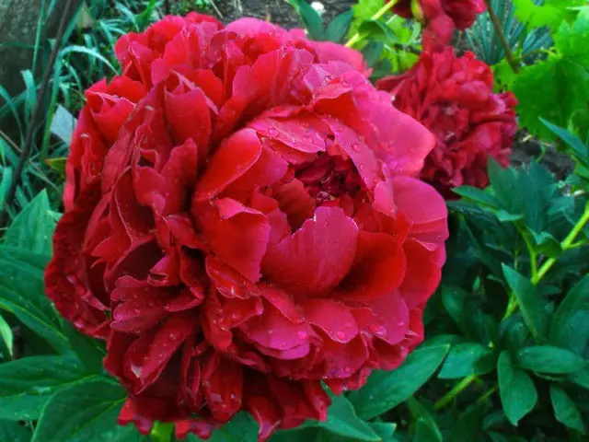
**Question:** The pointed leaflet at x=397, y=382 from the large red peony bloom at x=456, y=116, distance?
**Answer:** 0.203m.

